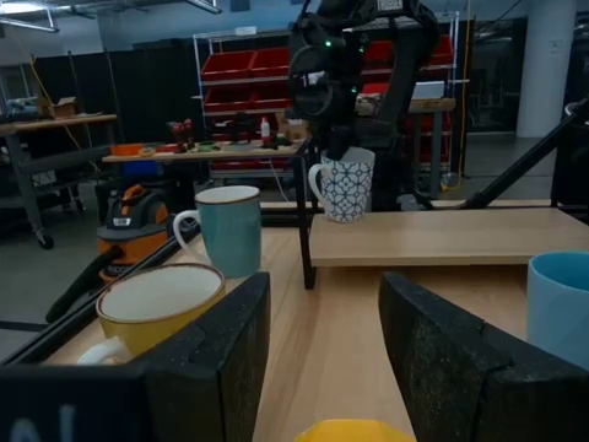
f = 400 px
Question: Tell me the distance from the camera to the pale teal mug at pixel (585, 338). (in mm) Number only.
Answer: 312

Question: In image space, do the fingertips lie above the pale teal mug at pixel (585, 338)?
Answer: yes

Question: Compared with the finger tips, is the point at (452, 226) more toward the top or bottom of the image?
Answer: top

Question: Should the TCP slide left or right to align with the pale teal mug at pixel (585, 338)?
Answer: right

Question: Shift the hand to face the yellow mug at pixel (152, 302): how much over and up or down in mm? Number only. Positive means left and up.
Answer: +115, -96

